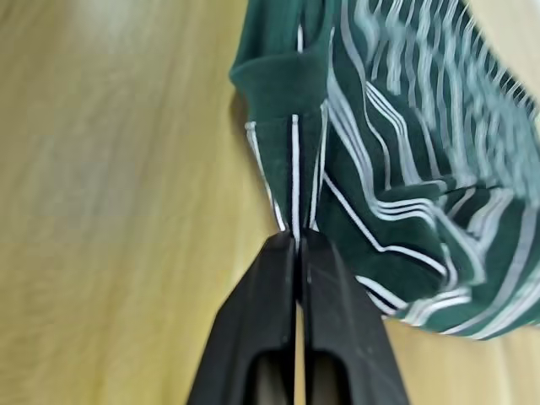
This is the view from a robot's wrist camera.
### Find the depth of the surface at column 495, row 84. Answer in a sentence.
The camera is separated from the surface at column 495, row 84 by 30.2 centimeters.

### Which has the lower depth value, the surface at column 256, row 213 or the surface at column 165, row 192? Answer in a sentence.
Out of the surface at column 256, row 213 and the surface at column 165, row 192, closest to the camera is the surface at column 165, row 192.

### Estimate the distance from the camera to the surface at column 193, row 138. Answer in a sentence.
Looking through the camera, the surface at column 193, row 138 is about 13.7 centimeters away.

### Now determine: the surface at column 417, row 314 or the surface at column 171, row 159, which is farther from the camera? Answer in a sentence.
Of the two, the surface at column 417, row 314 and the surface at column 171, row 159, the farther is the surface at column 417, row 314.

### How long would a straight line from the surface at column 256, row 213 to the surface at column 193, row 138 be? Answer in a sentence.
The actual distance between the surface at column 256, row 213 and the surface at column 193, row 138 is close to 5.2 centimeters.

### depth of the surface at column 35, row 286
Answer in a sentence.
The surface at column 35, row 286 sits 9.6 centimeters from the camera.

